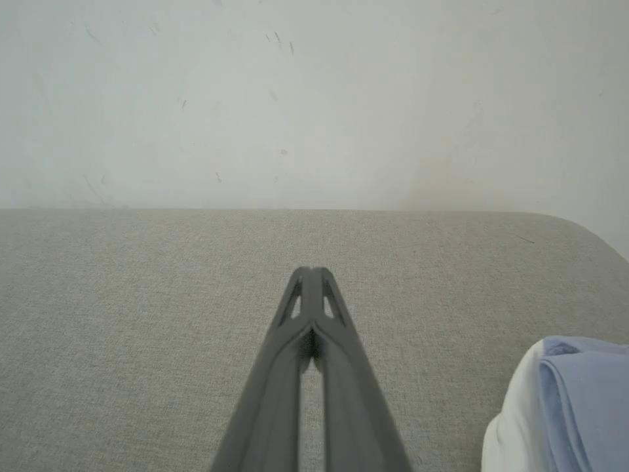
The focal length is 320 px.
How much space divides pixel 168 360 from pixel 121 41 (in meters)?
0.502

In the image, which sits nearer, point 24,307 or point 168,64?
point 24,307

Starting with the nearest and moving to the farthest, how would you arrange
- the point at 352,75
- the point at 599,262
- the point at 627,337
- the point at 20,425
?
the point at 20,425 < the point at 627,337 < the point at 599,262 < the point at 352,75

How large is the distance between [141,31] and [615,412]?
66.3 centimetres

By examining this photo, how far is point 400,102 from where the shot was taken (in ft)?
1.634

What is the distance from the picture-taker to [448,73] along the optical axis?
0.469 meters

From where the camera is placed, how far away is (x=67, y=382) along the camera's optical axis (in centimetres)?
23.1

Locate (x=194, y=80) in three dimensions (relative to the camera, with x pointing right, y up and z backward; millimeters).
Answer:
(-193, 249, -511)

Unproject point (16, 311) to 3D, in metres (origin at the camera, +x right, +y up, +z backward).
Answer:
(-0.275, -0.069, -0.288)

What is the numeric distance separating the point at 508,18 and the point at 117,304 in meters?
0.582

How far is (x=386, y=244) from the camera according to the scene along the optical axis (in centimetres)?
37.1

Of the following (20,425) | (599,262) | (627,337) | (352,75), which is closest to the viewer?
(20,425)

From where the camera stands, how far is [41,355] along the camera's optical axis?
9.83 inches

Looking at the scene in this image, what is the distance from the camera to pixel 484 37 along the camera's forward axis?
43.9 cm

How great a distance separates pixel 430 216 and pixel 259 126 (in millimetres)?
314

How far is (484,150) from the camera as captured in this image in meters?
0.525

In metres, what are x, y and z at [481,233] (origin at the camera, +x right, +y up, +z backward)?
(0.204, 0.003, -0.396)

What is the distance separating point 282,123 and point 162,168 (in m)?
0.252

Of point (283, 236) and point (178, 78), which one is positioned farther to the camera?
point (178, 78)

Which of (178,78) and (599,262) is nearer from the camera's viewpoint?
(599,262)

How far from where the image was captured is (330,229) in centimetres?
40.4

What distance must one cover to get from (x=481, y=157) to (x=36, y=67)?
763 millimetres

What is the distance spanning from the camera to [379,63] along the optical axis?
1.545 feet
